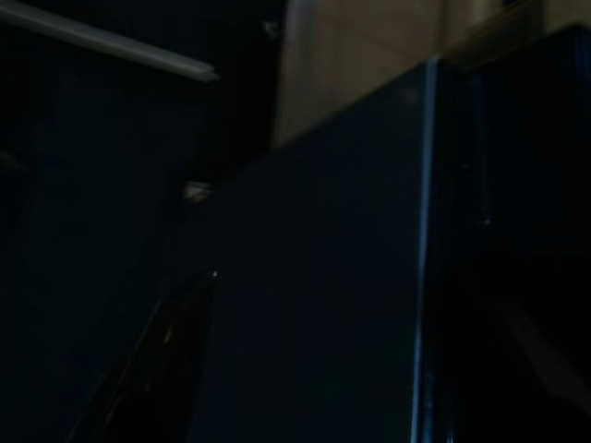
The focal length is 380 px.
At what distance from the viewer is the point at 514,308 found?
79 mm

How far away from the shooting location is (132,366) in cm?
6.9

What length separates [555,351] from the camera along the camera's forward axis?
0.07 meters

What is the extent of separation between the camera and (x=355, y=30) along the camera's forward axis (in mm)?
1298

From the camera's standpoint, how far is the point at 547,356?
0.07m

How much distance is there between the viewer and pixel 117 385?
0.217 feet

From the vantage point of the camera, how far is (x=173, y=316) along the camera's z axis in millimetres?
82

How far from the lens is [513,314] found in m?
0.08

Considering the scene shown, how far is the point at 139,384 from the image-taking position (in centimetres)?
6.6
